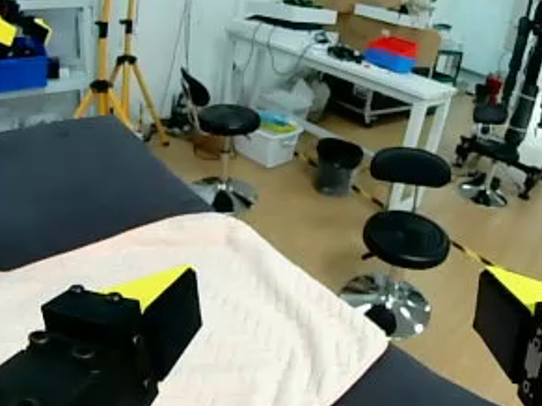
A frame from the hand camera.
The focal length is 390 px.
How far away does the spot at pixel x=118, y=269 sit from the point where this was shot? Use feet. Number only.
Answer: 1.6
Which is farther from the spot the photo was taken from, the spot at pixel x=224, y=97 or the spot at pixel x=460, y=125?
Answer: spot at pixel x=460, y=125
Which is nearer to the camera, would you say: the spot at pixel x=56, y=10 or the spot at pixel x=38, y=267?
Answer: spot at pixel x=38, y=267
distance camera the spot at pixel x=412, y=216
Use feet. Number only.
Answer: 4.4
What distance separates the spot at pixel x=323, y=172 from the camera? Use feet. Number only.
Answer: 6.4
